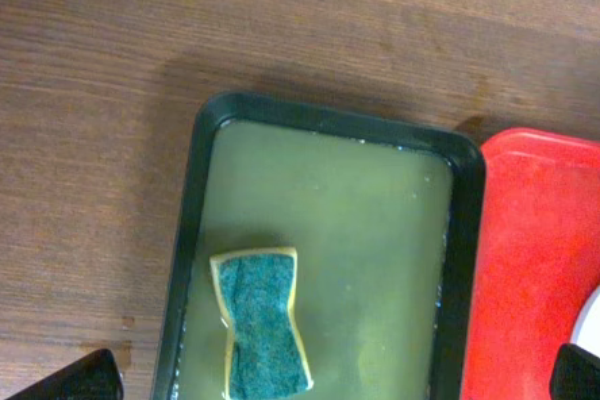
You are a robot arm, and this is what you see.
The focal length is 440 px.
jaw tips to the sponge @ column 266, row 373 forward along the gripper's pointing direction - 0.13 m
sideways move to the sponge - 0.04 m to the left
